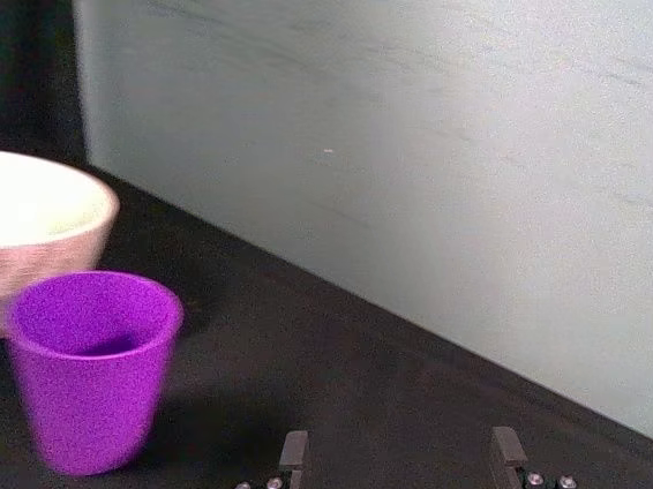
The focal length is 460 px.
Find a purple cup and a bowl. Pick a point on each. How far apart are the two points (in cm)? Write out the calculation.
Purple cup: pixel (90, 333), depth ≈ 22.5 cm
Bowl: pixel (58, 210), depth ≈ 32.0 cm
Difference across the image ≈ 11.2 cm
Depth difference = 32.0 − 22.5 = 9.5 cm
Straight-line distance = √(difference across the image² + depth difference²) = √(11.2² + 9.5²) = 14.7 cm
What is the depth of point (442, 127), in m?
0.647
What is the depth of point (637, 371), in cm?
67.5
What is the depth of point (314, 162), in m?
0.737
